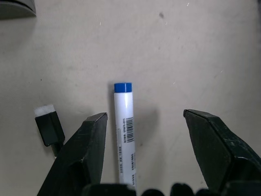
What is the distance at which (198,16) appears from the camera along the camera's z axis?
13.3cm

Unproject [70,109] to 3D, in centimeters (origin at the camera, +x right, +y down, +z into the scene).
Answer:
(-5.0, 0.8, 13.3)

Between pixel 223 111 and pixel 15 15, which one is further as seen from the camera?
pixel 223 111

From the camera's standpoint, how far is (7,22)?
119 millimetres

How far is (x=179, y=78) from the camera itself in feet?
0.451

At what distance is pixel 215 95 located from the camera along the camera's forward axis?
142mm

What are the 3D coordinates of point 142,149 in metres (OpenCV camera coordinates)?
(0.010, 0.044, 0.141)

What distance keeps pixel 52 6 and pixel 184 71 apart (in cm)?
11.7

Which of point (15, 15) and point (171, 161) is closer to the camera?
point (15, 15)

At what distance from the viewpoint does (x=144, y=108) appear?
0.137 metres

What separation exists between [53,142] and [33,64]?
0.064 m

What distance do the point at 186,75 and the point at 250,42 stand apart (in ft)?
0.207

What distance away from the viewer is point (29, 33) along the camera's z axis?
0.402ft

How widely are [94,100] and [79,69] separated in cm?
2.8

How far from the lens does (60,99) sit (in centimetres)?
13.1

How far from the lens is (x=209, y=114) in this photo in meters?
0.086

